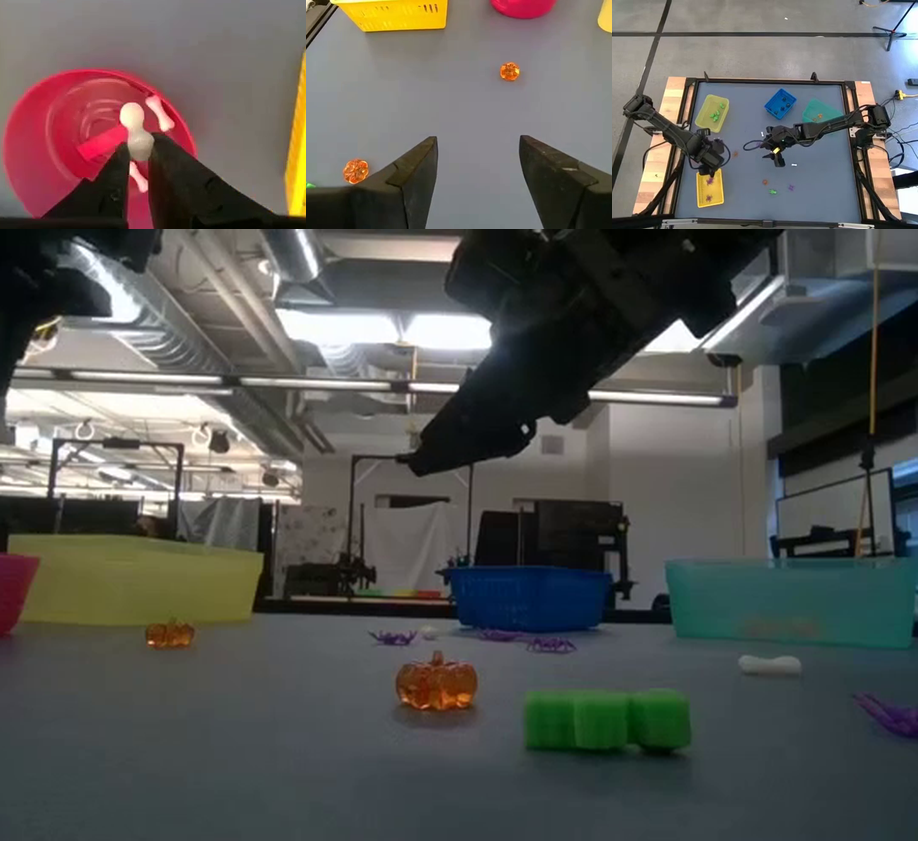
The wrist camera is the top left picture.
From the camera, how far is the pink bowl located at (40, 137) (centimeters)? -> 23.2 centimeters
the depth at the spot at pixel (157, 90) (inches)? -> 8.9 inches
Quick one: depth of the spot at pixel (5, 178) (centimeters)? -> 26.0 centimeters
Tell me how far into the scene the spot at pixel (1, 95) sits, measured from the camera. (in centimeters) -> 23.5 centimeters
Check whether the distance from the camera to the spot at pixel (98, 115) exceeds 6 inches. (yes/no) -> Yes
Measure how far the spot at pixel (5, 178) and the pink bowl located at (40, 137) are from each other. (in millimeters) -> 61 millimeters
